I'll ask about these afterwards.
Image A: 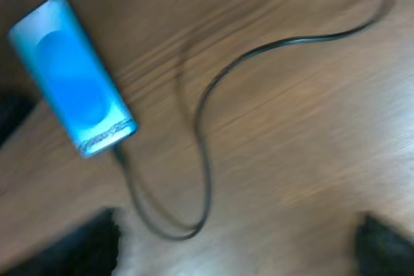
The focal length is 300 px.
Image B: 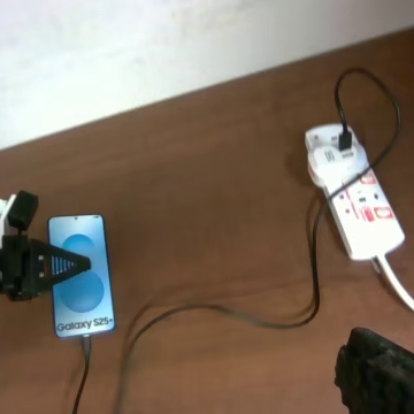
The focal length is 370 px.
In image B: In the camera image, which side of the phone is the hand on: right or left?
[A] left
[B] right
[B] right
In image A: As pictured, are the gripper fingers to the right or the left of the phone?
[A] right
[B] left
[A] right
